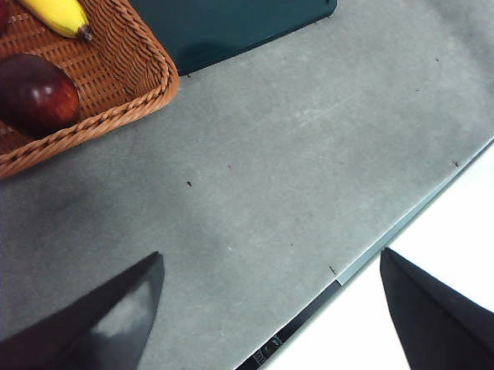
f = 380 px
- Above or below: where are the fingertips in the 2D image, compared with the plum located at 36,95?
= below
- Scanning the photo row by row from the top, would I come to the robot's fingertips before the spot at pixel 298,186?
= no
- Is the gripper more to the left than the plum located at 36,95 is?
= no
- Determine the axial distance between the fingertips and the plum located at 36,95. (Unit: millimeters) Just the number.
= 176
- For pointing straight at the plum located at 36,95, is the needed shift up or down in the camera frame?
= up
